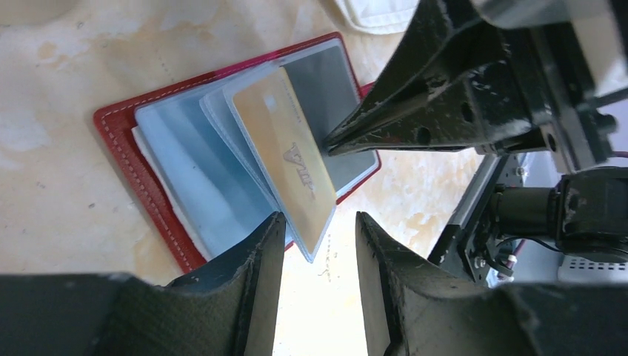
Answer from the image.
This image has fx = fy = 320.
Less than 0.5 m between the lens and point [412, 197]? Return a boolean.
true
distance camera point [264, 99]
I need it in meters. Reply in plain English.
I'd say 0.148 m.
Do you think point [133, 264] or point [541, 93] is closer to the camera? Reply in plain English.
I'd say point [541, 93].
